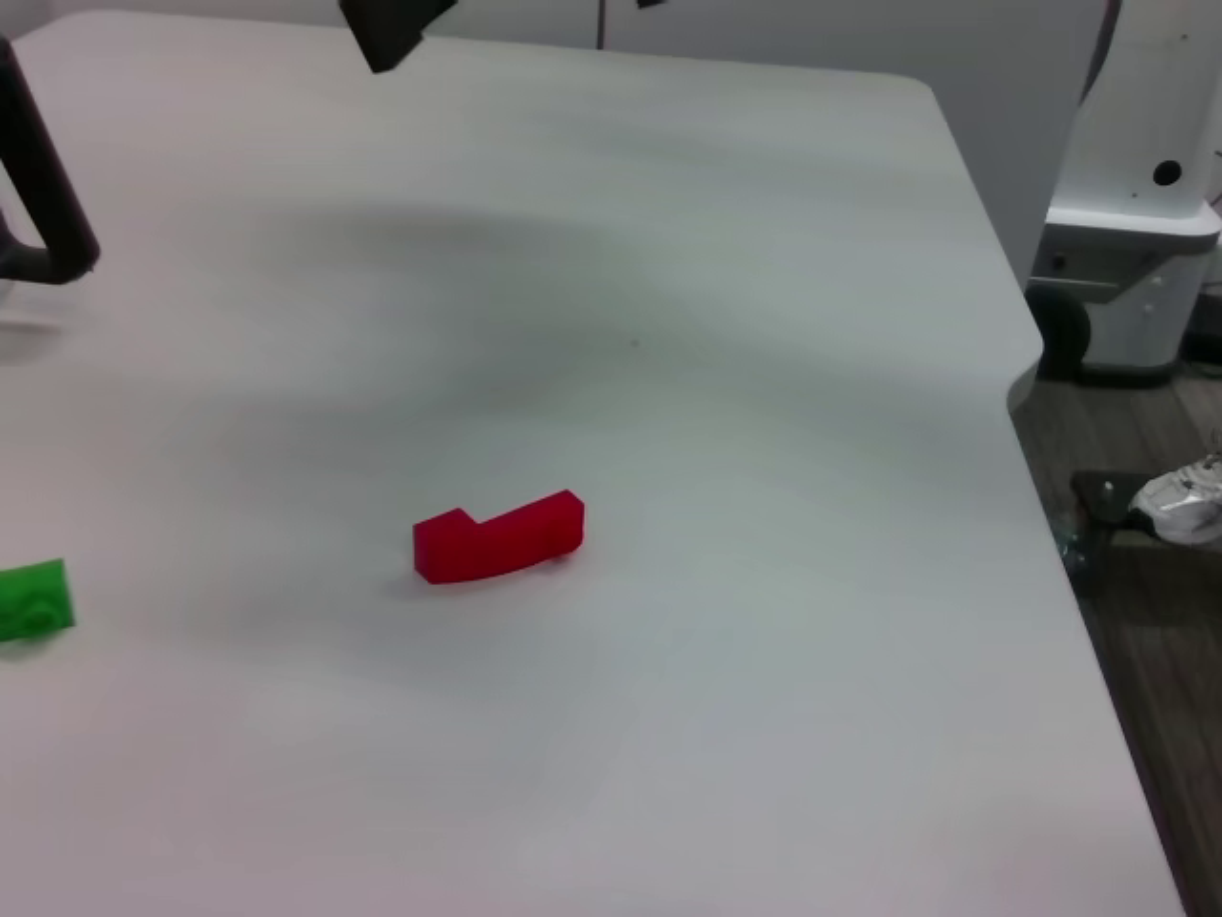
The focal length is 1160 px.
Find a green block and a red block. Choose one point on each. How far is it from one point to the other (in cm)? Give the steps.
Green block: pixel (35, 602), depth ≈ 29.5 cm
Red block: pixel (461, 549), depth ≈ 32.1 cm
Offset across the image ≈ 10.4 cm
Depth offset = 32.1 − 29.5 = 2.6 cm
Distance = √(offset across the image² + depth offset²) = √(10.4² + 2.6²) = 10.7 cm
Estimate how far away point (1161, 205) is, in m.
1.878
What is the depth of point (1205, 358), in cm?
211.8
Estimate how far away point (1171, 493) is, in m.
1.509
